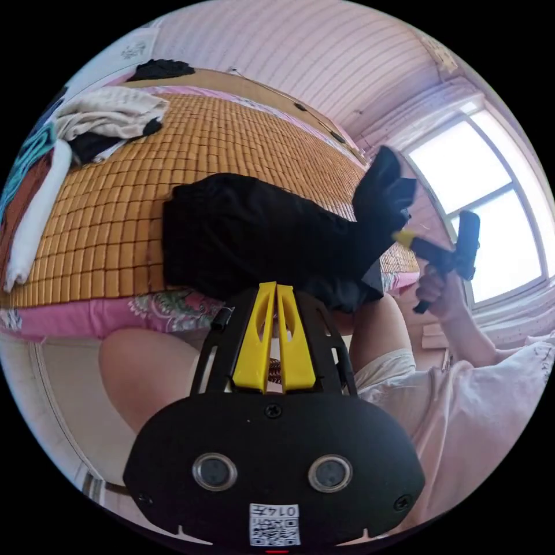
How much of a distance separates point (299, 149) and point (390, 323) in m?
0.752

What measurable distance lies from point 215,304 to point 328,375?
9.01 inches

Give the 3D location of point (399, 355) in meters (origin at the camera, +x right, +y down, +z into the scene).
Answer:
(0.319, 0.198, 0.341)

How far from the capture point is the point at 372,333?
42.9cm

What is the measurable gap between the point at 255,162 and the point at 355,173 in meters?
0.831

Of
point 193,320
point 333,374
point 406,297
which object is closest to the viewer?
point 333,374

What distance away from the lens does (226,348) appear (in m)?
0.071

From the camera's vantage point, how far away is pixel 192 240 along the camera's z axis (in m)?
0.194

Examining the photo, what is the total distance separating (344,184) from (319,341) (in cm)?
82.3

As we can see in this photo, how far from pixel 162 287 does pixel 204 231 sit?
10.5cm

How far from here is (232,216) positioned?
0.225 meters

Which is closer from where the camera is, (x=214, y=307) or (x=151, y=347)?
(x=151, y=347)

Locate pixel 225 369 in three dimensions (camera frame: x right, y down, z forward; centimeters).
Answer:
(-2.4, 3.8, 6.2)

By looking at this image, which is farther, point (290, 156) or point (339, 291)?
point (290, 156)

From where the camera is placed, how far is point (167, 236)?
194mm

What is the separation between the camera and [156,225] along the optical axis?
215mm

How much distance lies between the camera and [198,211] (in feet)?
0.686

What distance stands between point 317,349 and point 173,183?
1.190 ft

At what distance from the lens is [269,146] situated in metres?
0.451

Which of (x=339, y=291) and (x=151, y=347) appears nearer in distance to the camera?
(x=151, y=347)

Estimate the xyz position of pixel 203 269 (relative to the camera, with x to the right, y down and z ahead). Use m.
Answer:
(-0.098, -0.016, 0.194)

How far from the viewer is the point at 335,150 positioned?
0.823 meters

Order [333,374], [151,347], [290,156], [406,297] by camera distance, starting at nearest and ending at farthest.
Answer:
[333,374] < [151,347] < [290,156] < [406,297]
